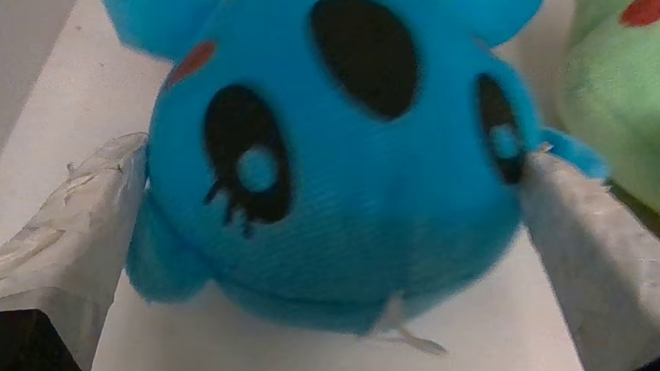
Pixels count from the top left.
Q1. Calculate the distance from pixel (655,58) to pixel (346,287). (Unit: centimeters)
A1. The Euclidean distance from pixel (655,58) to pixel (346,287) measures 14.6 centimeters.

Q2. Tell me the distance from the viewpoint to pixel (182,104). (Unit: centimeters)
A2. Pixel (182,104) lies at roughly 12.0 centimeters from the camera.

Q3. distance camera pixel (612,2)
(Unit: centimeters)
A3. The distance between the lens and pixel (612,2) is 20.5 centimeters.

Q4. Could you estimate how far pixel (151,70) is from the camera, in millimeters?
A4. Looking through the camera, pixel (151,70) is about 255 millimeters away.

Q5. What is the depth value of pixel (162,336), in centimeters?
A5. The camera sees pixel (162,336) at a depth of 15.7 centimeters.

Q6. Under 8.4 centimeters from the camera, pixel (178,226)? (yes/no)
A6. No

